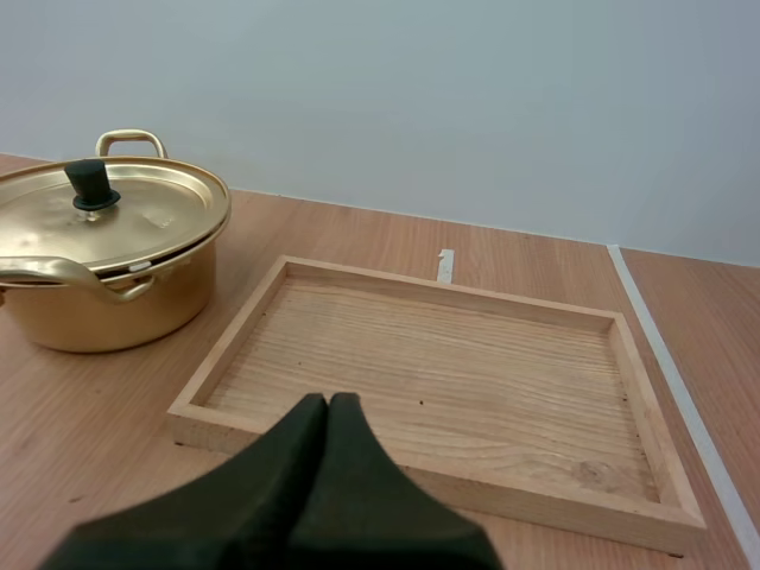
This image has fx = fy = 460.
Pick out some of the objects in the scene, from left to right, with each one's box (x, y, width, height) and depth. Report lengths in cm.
gold pot with lid: [0, 129, 230, 224], 26.3 cm
wooden tray: [169, 258, 535, 295], 27.5 cm

